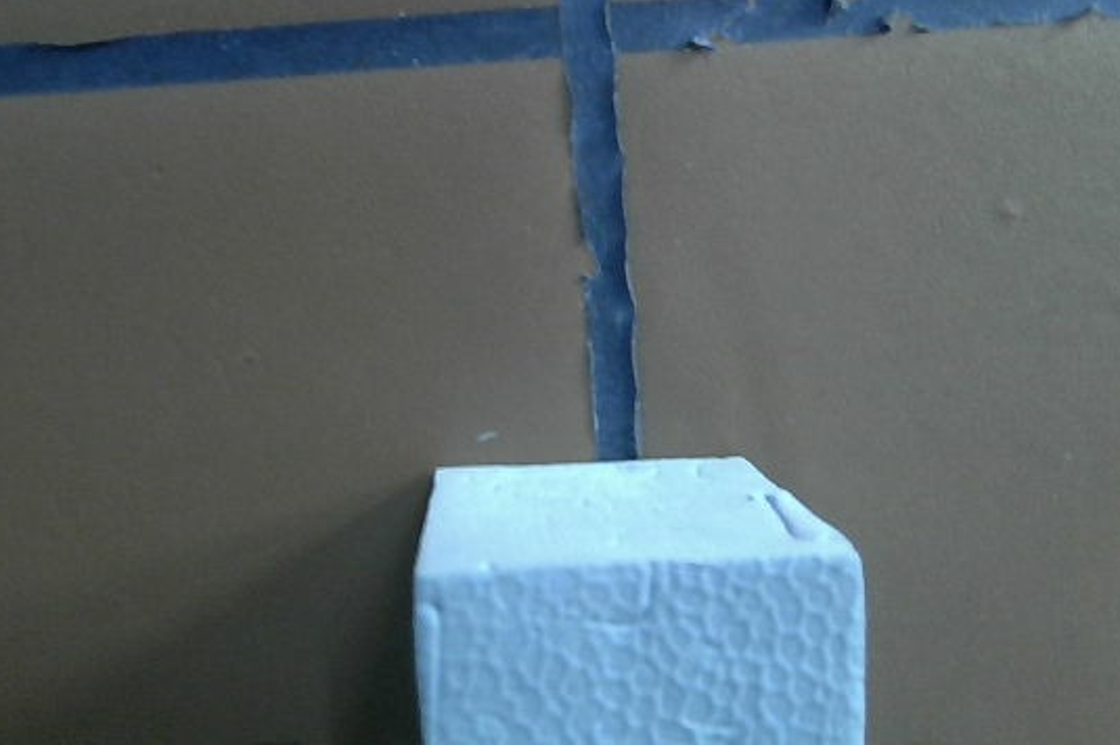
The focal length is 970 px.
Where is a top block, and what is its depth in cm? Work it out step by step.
Location: (652, 599)
Edges: (415, 601), (863, 601)
Apparent size = 863 - 415 = 448 px
Actual size ≈ 5.9 cm
Depth = focal length · actual size / apparent size = 970 · 5.9 / 448 = 12.8 cm
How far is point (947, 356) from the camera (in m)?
0.19
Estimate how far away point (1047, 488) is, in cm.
19.0
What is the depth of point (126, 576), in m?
0.18
